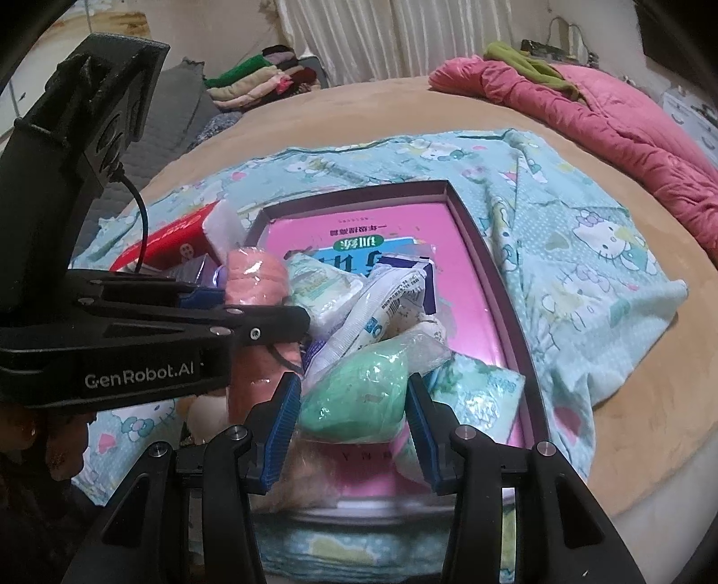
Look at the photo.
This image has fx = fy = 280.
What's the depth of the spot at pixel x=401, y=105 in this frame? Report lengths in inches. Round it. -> 26
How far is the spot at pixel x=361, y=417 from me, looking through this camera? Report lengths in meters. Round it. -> 0.10
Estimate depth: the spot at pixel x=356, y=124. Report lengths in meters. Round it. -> 0.58
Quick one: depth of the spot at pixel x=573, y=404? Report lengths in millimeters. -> 123
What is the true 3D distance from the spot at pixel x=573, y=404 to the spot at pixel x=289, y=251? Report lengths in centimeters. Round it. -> 28
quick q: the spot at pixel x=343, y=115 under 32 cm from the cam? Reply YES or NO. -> NO.
